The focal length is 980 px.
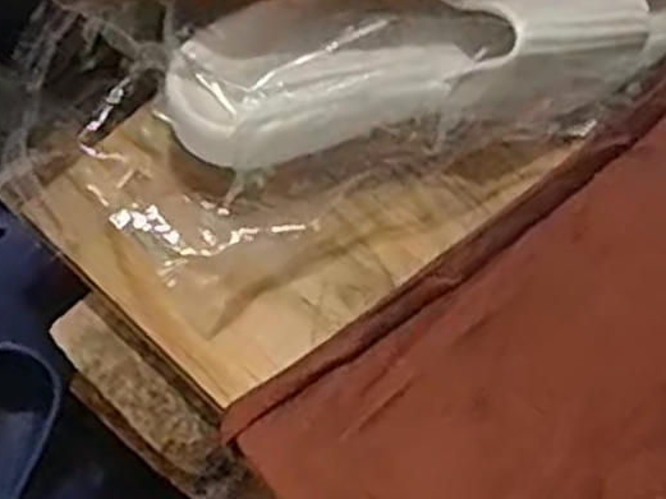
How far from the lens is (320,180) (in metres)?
0.491

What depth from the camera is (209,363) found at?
18.36 inches

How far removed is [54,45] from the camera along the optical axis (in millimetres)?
532

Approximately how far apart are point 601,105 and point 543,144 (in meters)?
0.036

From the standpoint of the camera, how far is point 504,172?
49.8 cm

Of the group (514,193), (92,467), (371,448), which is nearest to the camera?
(371,448)

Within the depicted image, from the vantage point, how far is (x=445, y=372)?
0.459 meters

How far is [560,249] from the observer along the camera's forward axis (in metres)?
0.480

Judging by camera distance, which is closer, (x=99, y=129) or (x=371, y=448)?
(x=371, y=448)

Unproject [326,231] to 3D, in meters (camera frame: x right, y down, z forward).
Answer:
(-0.003, -0.009, 0.485)

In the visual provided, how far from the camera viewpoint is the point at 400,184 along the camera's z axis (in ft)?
1.619

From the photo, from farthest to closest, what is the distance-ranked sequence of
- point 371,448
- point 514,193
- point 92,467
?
point 92,467, point 514,193, point 371,448

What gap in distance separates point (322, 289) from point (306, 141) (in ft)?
0.244

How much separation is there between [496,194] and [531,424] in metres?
0.116

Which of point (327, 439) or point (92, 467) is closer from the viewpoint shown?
point (327, 439)

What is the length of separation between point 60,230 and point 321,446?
165 mm

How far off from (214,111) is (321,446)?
15.8 cm

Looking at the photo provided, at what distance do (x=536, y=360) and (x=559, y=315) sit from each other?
0.084 feet

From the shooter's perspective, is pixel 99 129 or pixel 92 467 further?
pixel 92 467

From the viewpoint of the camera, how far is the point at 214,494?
543mm

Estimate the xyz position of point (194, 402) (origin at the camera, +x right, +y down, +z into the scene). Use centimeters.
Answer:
(-6.8, 7.5, 49.8)

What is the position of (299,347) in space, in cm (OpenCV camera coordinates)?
(-1.5, 4.6, 46.5)

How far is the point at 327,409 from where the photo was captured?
17.84 inches
